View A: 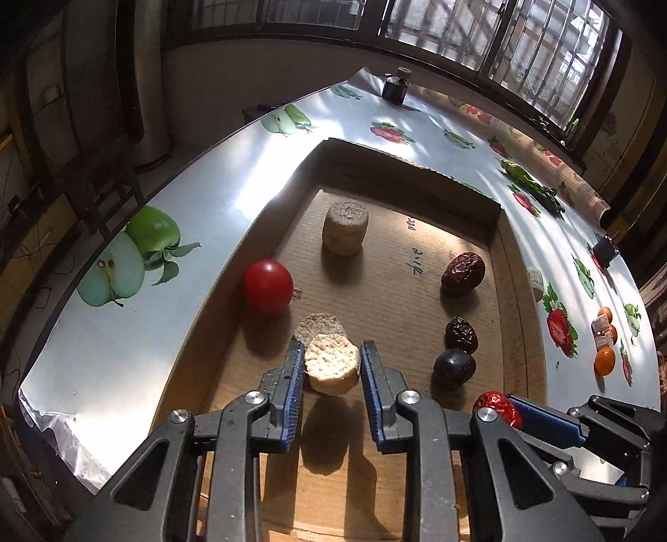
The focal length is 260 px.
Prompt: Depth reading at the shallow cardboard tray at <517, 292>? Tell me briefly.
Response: Depth: 17.7 centimetres.

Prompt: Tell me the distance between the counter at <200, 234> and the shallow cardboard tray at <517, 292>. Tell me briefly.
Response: Roughly 26.2 centimetres.

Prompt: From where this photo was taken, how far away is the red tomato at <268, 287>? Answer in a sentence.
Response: The red tomato at <268, 287> sits about 13.4 centimetres away.

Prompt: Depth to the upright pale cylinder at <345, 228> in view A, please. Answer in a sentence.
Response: The upright pale cylinder at <345, 228> in view A sits about 16.6 centimetres away.

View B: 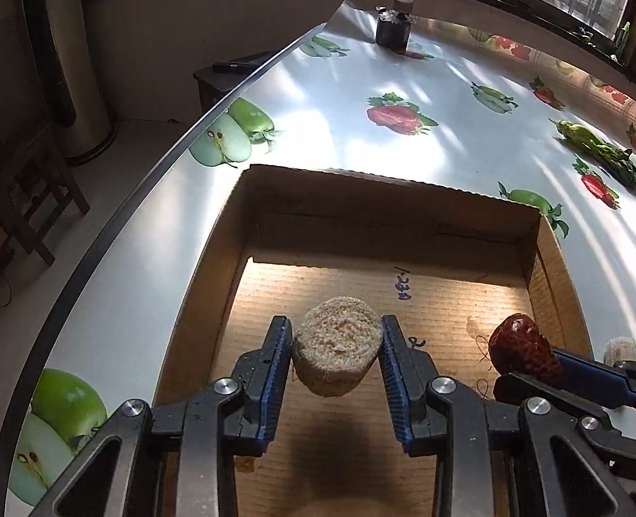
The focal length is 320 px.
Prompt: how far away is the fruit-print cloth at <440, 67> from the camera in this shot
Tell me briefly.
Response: Somewhere near 41.5 centimetres.

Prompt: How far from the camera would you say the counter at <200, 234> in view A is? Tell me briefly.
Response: Depth: 17.6 centimetres.

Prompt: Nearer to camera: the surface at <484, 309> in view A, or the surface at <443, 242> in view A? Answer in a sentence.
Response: The surface at <484, 309> in view A is closest.

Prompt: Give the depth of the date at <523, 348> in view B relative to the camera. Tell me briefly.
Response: 10.9 centimetres, roughly.

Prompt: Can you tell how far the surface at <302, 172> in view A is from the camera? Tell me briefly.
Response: About 19.8 centimetres.

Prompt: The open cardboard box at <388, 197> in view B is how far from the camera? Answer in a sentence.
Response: It's 19.1 centimetres away.

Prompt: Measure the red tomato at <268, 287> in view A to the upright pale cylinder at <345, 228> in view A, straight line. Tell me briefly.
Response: Around 6.5 centimetres, point to point.

